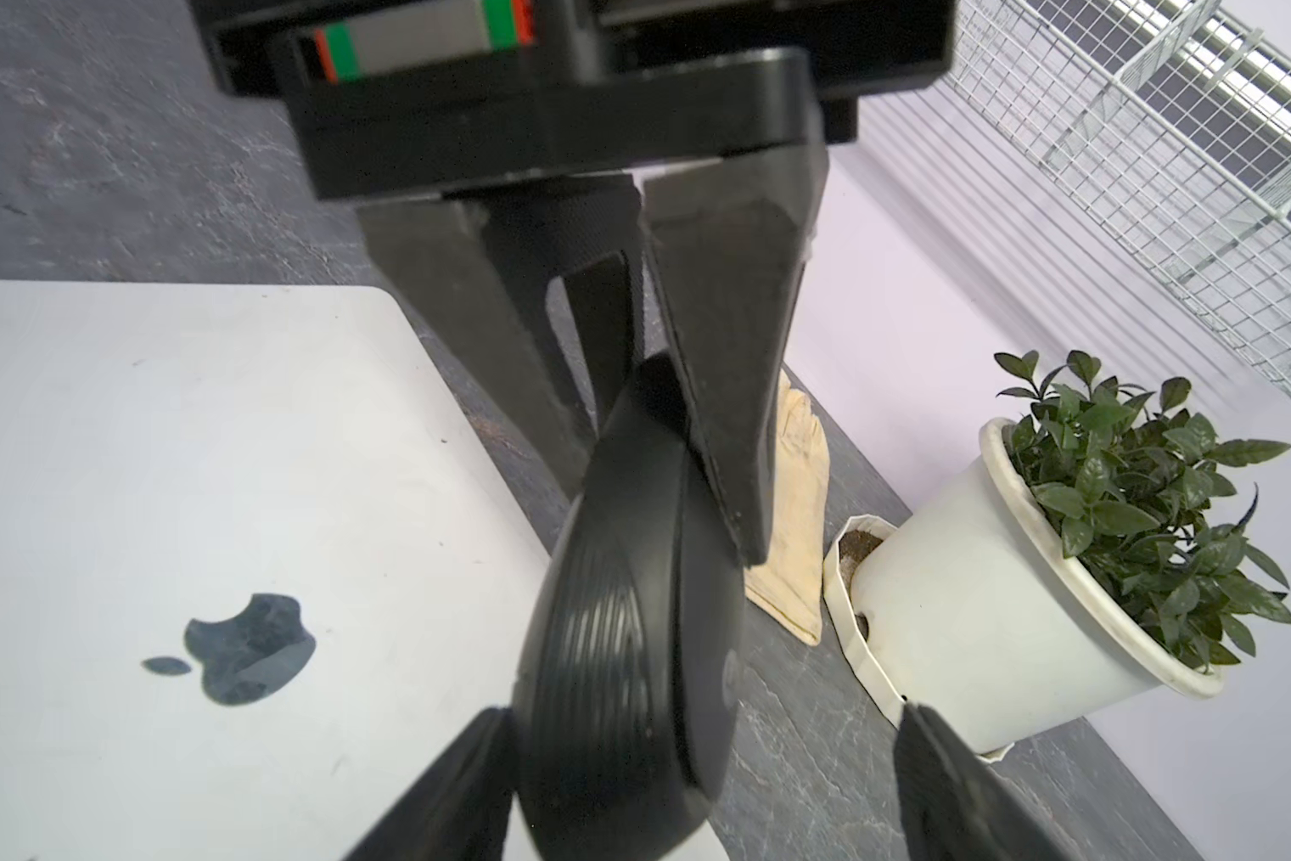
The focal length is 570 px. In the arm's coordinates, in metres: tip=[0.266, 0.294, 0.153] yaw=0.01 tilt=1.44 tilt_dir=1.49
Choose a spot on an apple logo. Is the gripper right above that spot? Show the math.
Apple logo: pixel (251, 651)
Going straight down, the gripper lands: below the image
Offset right in the image ~ -0.082 m
Offset up in the image ~ 0.053 m
Image right, in the arm's axes = (cos(yaw), sin(yaw)) = (cos(0.01), sin(0.01)) = (1.000, 0.010)
Image up, in the arm's axes = (-sin(yaw), cos(yaw)) = (-0.010, 1.000)
Move = offset right * image right + offset up * image up = -0.082 * (1.000, 0.010) + 0.053 * (-0.010, 1.000) = (-0.083, 0.052) m
Goal = tip + move = (0.266, 0.294) + (-0.083, 0.052) = (0.183, 0.346) m
Length of the move = sqrt((-0.083)**2 + 0.052**2) = 0.098 m
Lined up (within 0.02 m)? 0.098 >= 0.02, so no
